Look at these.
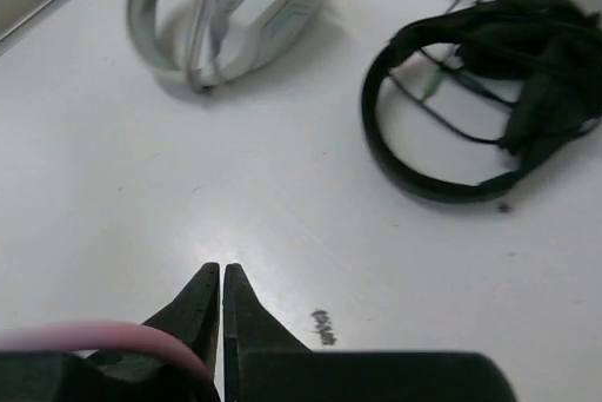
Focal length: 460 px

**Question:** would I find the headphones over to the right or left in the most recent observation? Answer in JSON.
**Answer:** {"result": "right"}

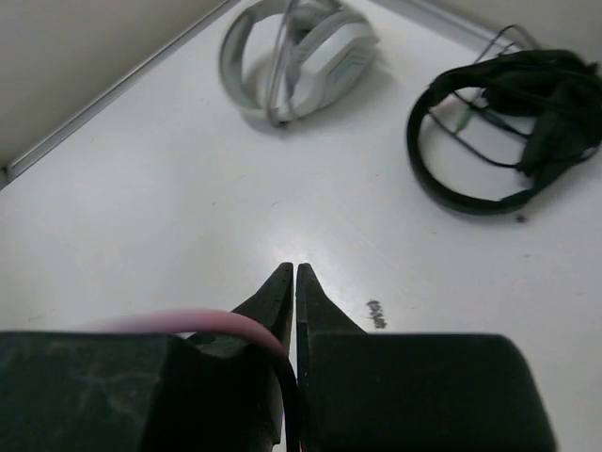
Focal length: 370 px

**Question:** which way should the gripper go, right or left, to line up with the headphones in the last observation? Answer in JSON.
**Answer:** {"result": "right"}

